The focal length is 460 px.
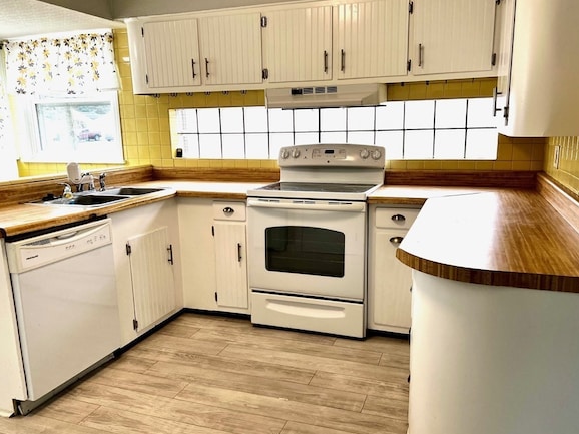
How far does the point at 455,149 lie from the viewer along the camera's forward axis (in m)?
3.23

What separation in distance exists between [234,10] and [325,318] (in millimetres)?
2166

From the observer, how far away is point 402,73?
9.47ft

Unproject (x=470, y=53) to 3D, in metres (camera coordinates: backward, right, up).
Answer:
(-2.72, 1.06, 0.96)

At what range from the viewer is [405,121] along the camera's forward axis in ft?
10.9

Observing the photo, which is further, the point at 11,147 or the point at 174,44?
the point at 11,147

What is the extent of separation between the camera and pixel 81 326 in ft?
7.90

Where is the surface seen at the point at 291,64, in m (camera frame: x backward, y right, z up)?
(-3.12, 0.01, 1.02)

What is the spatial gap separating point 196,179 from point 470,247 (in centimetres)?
267

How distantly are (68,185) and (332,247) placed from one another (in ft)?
5.50

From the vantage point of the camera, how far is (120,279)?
270 cm

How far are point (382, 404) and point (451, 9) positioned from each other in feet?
7.33

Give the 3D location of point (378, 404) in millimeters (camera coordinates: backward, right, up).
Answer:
(-2200, 427, -901)

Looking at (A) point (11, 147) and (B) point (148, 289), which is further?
(A) point (11, 147)

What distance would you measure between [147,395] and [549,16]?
233cm

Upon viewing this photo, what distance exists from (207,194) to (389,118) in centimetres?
141

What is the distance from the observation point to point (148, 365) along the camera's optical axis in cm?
264

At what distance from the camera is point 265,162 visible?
3.60 metres

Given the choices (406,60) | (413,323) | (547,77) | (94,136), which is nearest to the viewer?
(547,77)

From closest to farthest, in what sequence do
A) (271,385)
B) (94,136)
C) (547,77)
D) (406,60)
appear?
1. (547,77)
2. (271,385)
3. (406,60)
4. (94,136)

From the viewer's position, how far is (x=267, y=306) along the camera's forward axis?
3.07 metres

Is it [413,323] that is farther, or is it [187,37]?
[187,37]

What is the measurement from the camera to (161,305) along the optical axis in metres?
3.11
